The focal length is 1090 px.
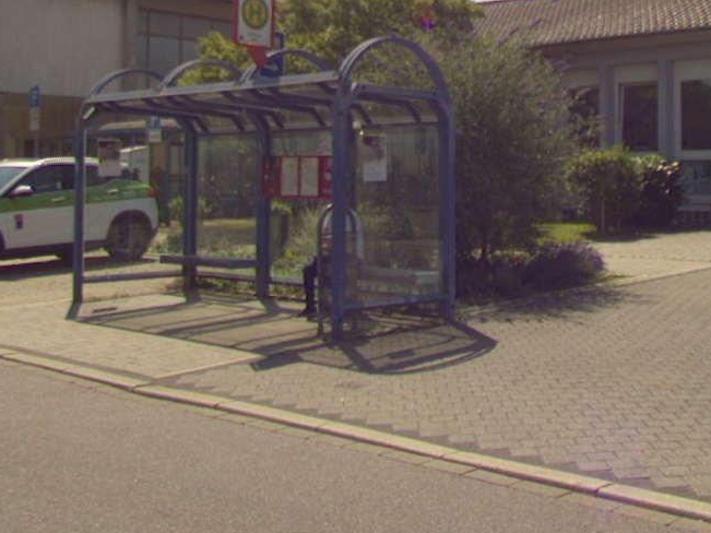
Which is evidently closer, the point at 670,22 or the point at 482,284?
the point at 482,284

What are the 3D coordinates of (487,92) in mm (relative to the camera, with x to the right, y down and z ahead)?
(1543, -1951, 12376)

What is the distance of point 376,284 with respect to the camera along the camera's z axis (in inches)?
457

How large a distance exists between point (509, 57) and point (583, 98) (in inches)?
42.8

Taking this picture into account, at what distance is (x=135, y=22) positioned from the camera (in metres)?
34.9

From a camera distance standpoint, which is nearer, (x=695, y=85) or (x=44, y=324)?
(x=44, y=324)

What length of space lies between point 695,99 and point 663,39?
180 inches

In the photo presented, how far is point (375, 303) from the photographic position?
392 inches

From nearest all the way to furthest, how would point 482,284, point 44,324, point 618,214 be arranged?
point 44,324
point 482,284
point 618,214

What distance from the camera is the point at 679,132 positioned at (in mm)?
23432

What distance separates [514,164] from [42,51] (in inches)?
940

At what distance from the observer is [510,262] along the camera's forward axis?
12.1m

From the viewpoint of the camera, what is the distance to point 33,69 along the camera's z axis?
3297 centimetres

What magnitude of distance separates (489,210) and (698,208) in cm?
1123

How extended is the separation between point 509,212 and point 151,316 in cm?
424

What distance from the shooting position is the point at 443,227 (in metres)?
12.8

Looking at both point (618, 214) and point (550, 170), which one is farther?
point (618, 214)

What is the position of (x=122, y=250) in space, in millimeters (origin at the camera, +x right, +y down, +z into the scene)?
(-3632, -277, 17621)

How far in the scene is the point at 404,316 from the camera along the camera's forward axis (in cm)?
1085

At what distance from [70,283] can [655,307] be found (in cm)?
779

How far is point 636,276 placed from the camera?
44.2 ft

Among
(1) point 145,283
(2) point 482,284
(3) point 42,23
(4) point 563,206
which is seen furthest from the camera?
(3) point 42,23

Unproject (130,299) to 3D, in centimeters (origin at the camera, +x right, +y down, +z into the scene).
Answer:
(-254, 34, 1284)
